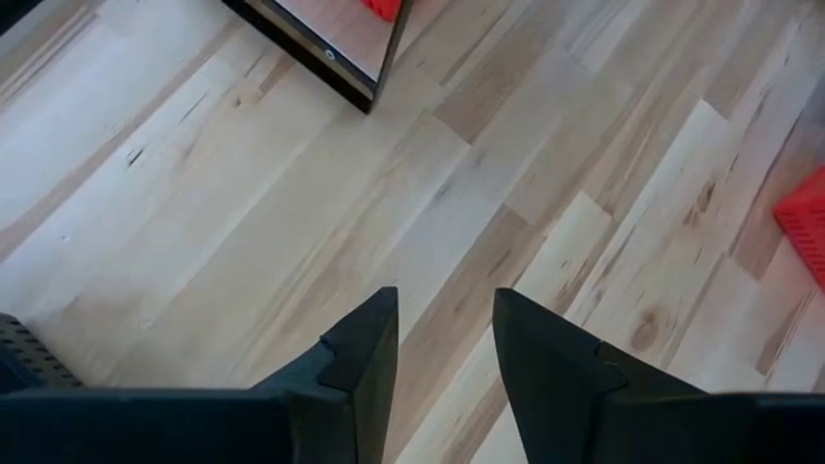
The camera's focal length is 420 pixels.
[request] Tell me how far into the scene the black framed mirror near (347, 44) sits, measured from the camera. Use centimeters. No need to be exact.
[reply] 25
